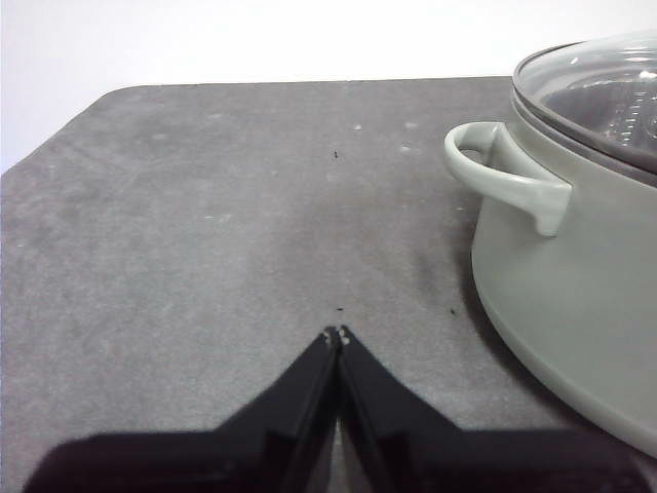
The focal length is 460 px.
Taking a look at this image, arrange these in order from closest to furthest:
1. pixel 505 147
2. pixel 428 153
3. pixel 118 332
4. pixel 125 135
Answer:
pixel 505 147
pixel 118 332
pixel 428 153
pixel 125 135

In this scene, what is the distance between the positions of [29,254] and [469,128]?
344mm

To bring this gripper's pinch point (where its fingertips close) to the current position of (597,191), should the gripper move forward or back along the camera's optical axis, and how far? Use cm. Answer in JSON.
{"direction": "forward", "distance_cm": 4.6}

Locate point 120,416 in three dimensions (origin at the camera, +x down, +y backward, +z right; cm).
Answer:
(9.0, -24.9, -11.4)

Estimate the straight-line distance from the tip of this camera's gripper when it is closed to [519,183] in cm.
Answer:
11.0

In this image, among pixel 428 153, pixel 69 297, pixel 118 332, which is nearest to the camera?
pixel 118 332

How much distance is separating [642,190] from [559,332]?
0.254ft

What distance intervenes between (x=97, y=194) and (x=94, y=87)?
38.4cm

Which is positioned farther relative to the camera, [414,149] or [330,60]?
[330,60]

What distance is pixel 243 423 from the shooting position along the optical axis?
0.263 ft

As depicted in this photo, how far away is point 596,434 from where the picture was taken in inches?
9.13

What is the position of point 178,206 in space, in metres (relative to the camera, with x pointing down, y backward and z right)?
(-0.037, -0.426, -0.144)

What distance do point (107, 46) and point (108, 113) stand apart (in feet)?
0.454

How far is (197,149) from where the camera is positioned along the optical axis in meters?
0.532

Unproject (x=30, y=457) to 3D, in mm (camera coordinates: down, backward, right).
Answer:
(104, -230, -151)

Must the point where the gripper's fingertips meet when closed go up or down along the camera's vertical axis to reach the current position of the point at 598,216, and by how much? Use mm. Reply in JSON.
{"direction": "up", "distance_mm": 39}

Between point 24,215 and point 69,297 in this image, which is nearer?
point 69,297

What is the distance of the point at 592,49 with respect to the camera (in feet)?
0.958

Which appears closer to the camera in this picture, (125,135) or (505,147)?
(505,147)

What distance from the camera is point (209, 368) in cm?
27.3

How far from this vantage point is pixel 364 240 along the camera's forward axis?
376 millimetres

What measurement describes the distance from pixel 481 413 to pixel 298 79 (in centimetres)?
62.7

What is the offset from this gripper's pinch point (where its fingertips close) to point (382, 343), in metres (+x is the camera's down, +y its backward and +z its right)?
(0.032, -0.153, 0.028)

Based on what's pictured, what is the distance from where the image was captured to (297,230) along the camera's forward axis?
0.390m

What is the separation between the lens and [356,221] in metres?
0.400

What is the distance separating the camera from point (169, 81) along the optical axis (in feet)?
2.429

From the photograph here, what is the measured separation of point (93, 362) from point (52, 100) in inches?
24.95
